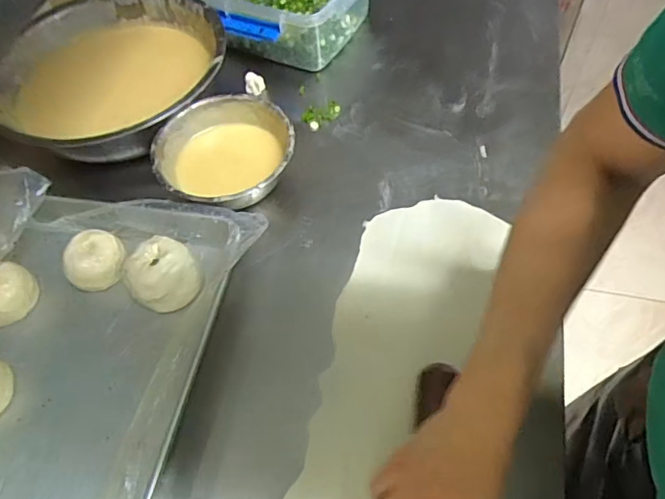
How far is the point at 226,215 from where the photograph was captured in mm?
561

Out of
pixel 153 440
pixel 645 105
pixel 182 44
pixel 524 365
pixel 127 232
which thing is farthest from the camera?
pixel 182 44

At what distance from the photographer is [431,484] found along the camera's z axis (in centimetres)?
35.4

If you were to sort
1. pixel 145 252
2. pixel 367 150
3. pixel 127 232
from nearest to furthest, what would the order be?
pixel 145 252 < pixel 127 232 < pixel 367 150

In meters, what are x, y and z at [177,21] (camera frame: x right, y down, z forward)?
(-0.235, -0.345, 0.751)

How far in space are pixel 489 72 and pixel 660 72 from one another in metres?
0.472

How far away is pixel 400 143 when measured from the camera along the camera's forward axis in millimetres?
667

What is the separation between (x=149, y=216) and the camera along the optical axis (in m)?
0.573

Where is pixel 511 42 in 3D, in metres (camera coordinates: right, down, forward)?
(0.275, -0.317, 0.760)

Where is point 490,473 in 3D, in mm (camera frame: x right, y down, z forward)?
(113, 160, 354)

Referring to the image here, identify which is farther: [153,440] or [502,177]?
[502,177]

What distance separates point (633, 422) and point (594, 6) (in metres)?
1.096

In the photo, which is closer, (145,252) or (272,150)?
(145,252)

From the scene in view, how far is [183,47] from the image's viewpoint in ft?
2.539

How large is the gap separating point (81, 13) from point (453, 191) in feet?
2.008

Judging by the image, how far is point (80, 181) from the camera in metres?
0.655

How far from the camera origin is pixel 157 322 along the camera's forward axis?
54.3 centimetres

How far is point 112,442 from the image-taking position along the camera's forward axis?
0.497 m

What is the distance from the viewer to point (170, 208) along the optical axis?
0.571 metres

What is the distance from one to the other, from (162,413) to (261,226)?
0.223 m

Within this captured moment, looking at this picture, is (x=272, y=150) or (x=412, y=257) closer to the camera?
(x=412, y=257)

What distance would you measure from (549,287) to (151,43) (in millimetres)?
711

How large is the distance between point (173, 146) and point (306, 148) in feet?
0.563
